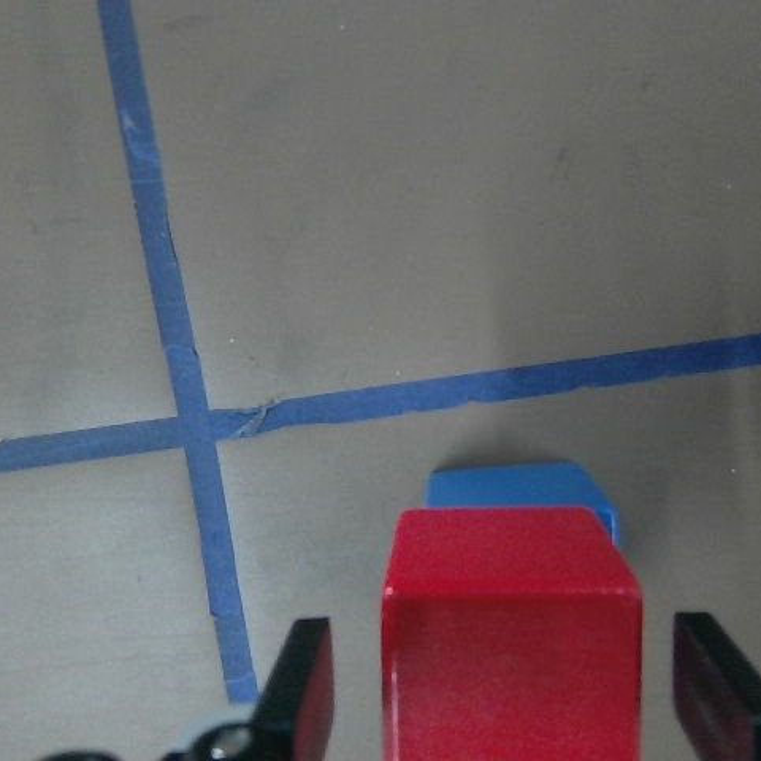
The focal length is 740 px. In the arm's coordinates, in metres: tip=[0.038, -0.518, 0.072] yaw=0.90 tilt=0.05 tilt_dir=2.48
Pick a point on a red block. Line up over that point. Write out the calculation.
Red block: pixel (511, 634)
Where the gripper would land: (499, 645)
Error right in the image: about 0.001 m
Error up in the image: about 0.011 m
Image right, in the arm's axes = (cos(yaw), sin(yaw)) = (cos(0.90), sin(0.90)) = (0.622, 0.783)
Image up, in the arm's axes = (-sin(yaw), cos(yaw)) = (-0.783, 0.622)
Move = error right * image right + error up * image up = 0.001 * (0.622, 0.783) + 0.011 * (-0.783, 0.622) = (-0.008, 0.008) m
Target = tip + move = (0.038, -0.518) + (-0.008, 0.008) = (0.030, -0.510) m
Length of the move = sqrt((-0.008)^2 + 0.008^2) = 0.011 m
Lined up before the move (within 0.02 m)? 0.011 < 0.02, so yes
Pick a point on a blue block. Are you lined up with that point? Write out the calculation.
Blue block: pixel (520, 484)
Where the gripper would land: (499, 645)
Error right in the image: about 0.010 m
Error up in the image: about 0.024 m
Image right, in the arm's axes = (cos(yaw), sin(yaw)) = (cos(0.90), sin(0.90)) = (0.622, 0.783)
Image up, in the arm's axes = (-sin(yaw), cos(yaw)) = (-0.783, 0.622)
Move = error right * image right + error up * image up = 0.010 * (0.622, 0.783) + 0.024 * (-0.783, 0.622) = (-0.013, 0.023) m
Target = tip + move = (0.038, -0.518) + (-0.013, 0.023) = (0.025, -0.495) m
Length of the move = sqrt((-0.013)^2 + 0.023^2) = 0.026 m
Lined up (within 0.02 m)? 0.026 >= 0.02, so no
